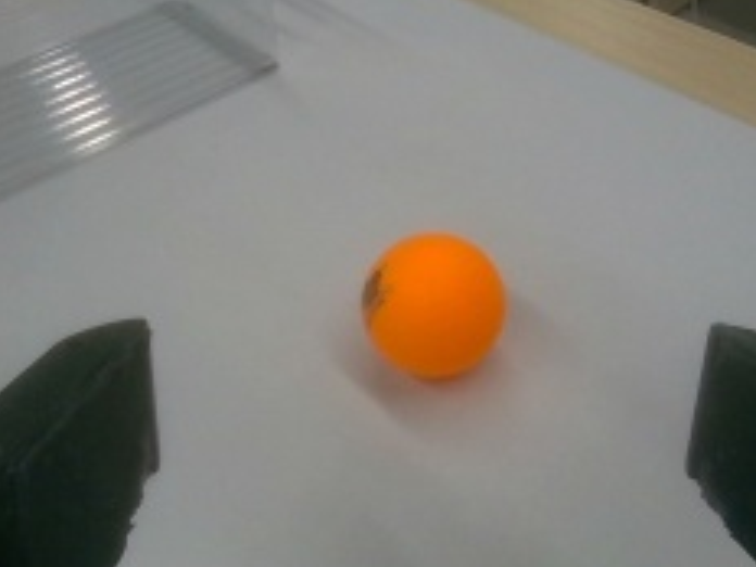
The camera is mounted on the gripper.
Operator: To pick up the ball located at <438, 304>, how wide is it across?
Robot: Roughly 3.9 centimetres.
